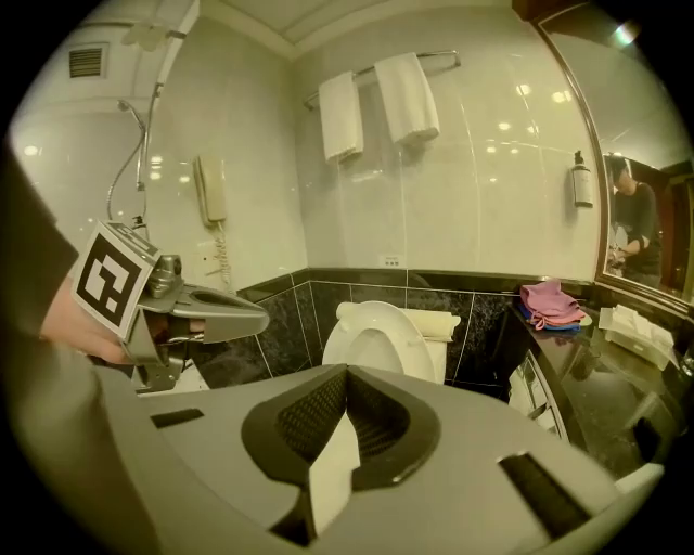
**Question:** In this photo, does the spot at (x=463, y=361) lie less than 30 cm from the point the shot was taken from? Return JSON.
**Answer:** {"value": false}

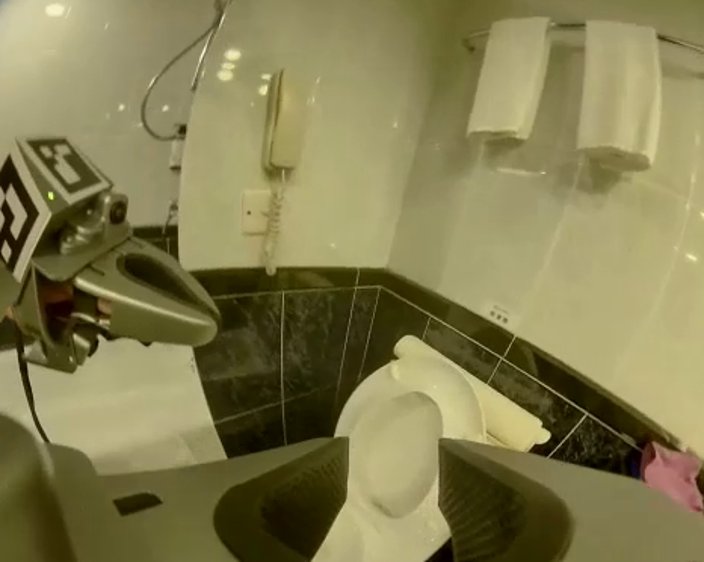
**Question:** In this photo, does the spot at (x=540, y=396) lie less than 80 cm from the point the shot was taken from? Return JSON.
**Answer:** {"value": true}

